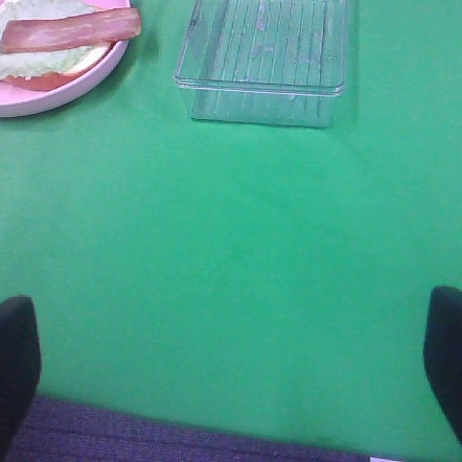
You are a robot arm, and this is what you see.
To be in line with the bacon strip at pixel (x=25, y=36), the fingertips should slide 16.0cm to the left.
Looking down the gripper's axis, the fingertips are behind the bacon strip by 35.7cm.
